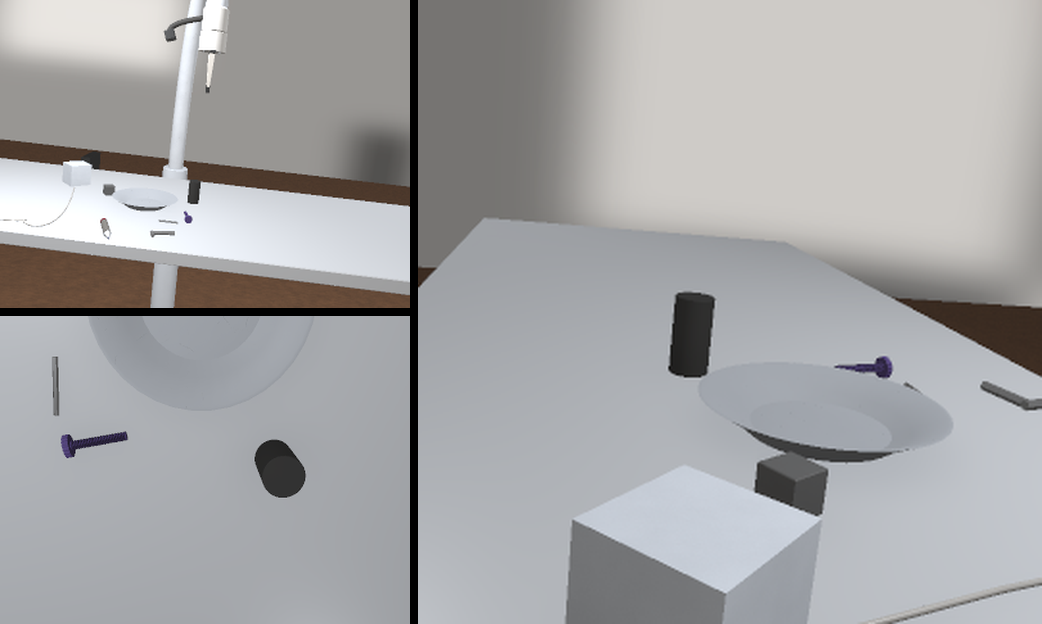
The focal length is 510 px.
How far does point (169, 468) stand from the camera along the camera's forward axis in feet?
1.450

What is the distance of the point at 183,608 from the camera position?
1.558 feet

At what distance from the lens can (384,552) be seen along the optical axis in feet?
1.509

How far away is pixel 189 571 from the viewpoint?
18.32 inches

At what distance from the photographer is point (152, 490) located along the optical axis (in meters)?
0.447

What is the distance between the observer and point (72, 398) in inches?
16.85

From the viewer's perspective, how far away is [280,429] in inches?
17.06

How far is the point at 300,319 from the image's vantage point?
0.394 m

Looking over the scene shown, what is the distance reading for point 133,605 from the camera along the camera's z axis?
47.4cm
